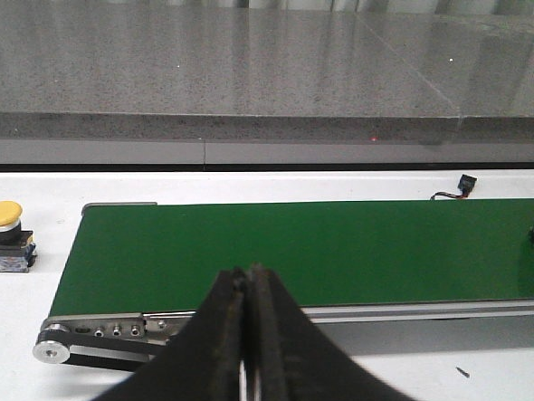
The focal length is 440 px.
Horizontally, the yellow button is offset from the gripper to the left.
